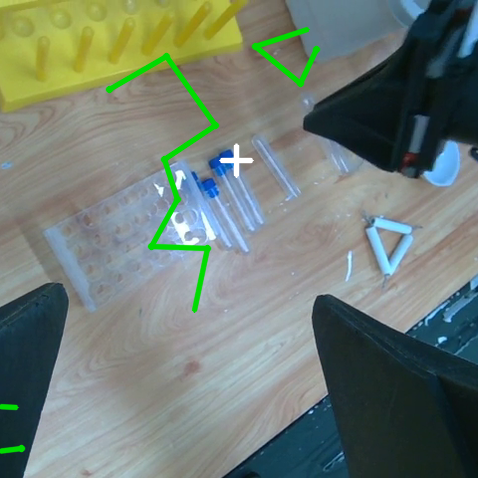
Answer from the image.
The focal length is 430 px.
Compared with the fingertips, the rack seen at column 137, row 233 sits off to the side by 49 mm to the left.
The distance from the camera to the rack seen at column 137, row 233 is 391 mm.
